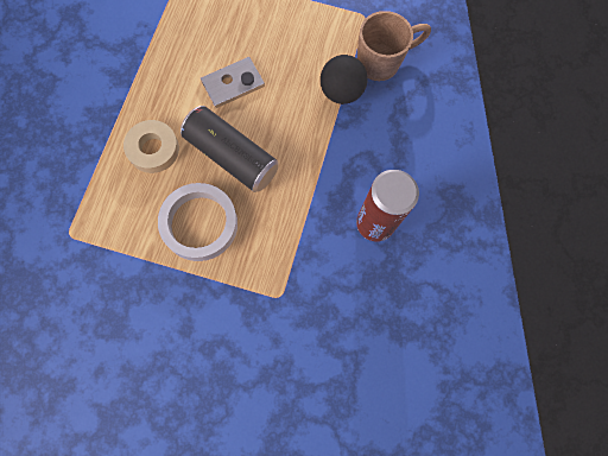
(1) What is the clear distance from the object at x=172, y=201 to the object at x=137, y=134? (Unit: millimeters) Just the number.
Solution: 44
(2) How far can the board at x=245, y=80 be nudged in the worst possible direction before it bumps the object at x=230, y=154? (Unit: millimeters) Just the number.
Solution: 20
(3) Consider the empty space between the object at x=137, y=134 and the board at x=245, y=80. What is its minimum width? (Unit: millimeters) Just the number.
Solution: 70
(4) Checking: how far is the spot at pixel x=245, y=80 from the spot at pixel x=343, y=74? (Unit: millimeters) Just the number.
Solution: 146
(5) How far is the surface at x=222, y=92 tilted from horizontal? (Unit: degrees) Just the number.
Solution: 0
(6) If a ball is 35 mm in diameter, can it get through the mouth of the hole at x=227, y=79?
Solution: nope
